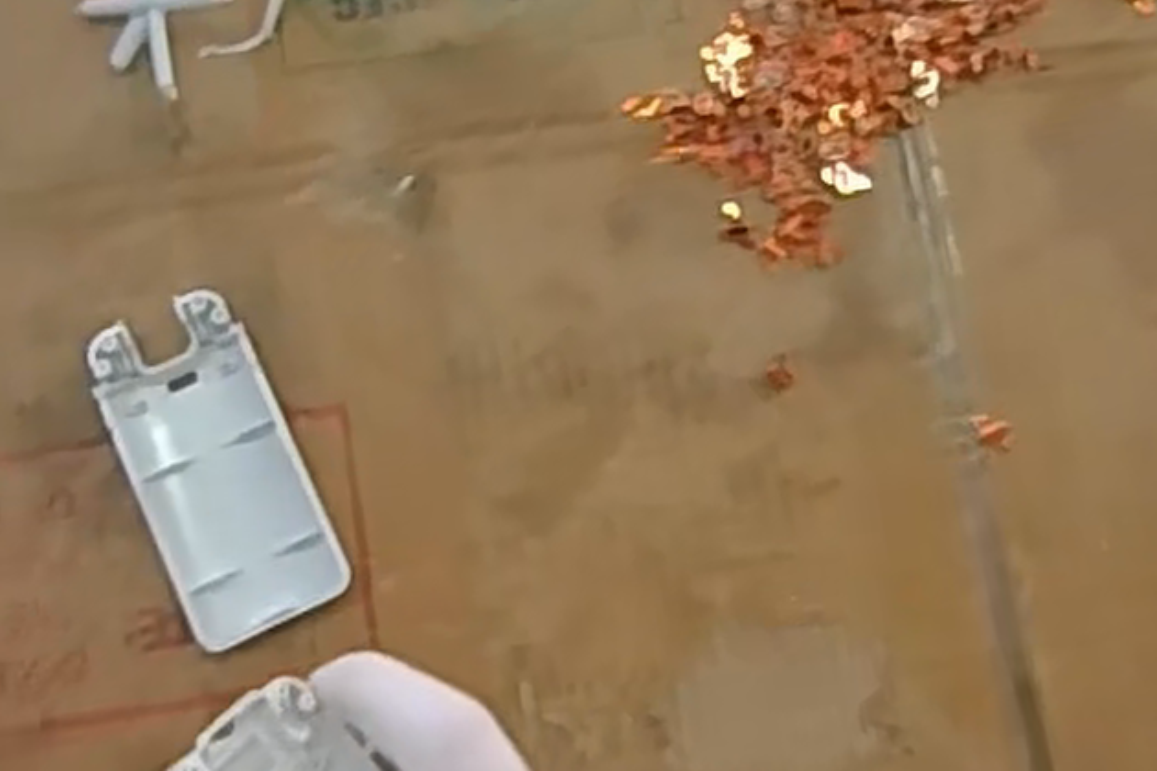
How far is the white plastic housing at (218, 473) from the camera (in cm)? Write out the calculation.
Edges: (121, 322), (258, 637)
Real size: about 9.9 cm
Size in pixels = sqrt((258 - 121)^2 + (637 - 322)^2) = 344 px
Focal length: about 1460 px
Distance = focal length * real size / size in pixels = 1460 * 9.9 / 344 = 42.0 cm
